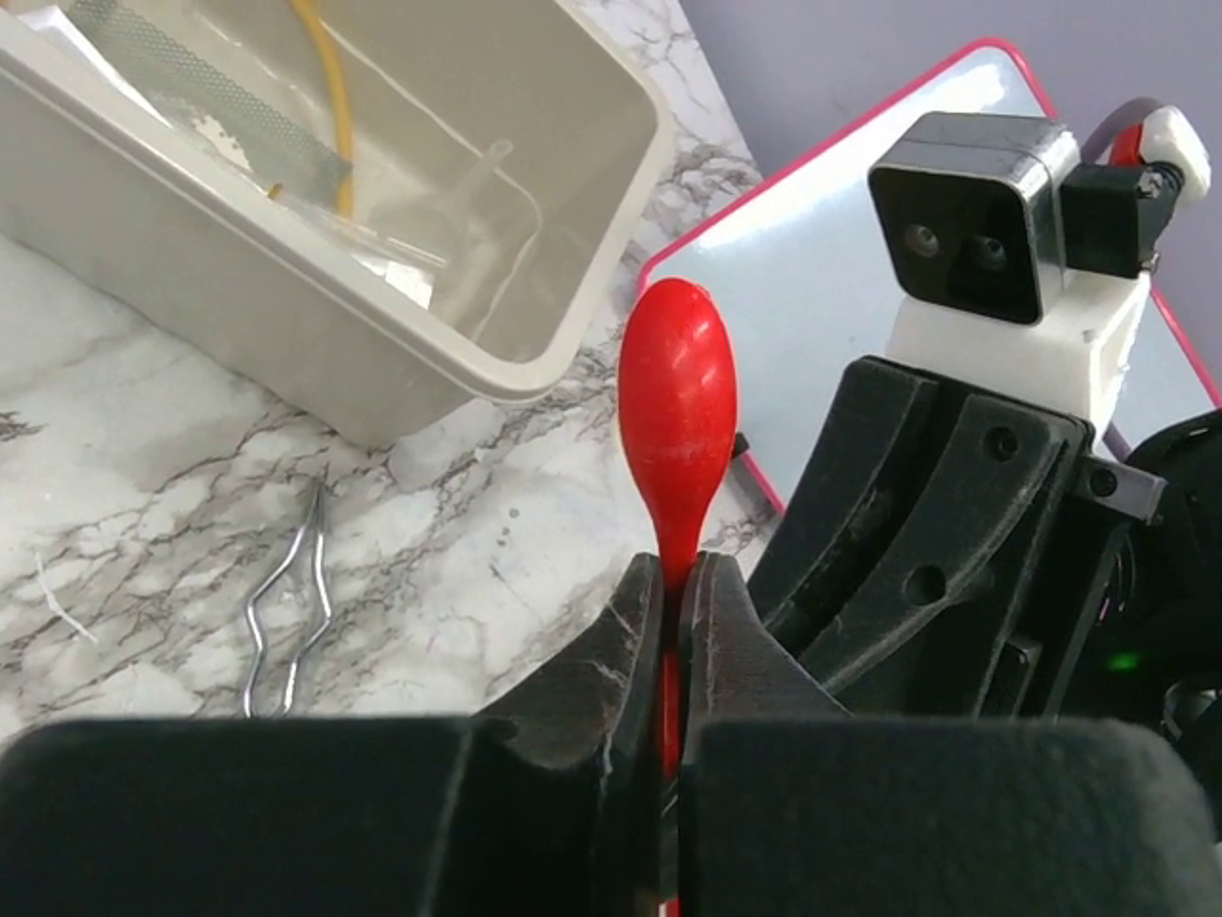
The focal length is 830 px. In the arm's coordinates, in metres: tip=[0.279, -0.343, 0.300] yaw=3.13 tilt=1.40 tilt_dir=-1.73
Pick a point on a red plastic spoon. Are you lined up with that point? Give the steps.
Red plastic spoon: at (676, 371)
Spot straight below the gripper: (243, 751)
Error right in the image ≈ -0.023 m (as if seen from straight overhead; perspective puts the point's pixel right of the landing spot)
Error up in the image ≈ 0.020 m
Image right, in the arm's axes = (cos(yaw), sin(yaw)) = (cos(3.13), sin(3.13)) = (-1.000, 0.012)
Image up, in the arm's axes = (-sin(yaw), cos(yaw)) = (-0.012, -1.000)
Move = error right × image right + error up × image up = -0.023 × (-1.000, 0.012) + 0.020 × (-0.012, -1.000) = (0.023, -0.020) m
Goal = tip + move = (0.279, -0.343) + (0.023, -0.020) = (0.302, -0.363) m
Length of the move = √(0.023² + (-0.020)²) = 0.030 m
Lined up (within 0.02 m)? 0.030 ≥ 0.02, so no
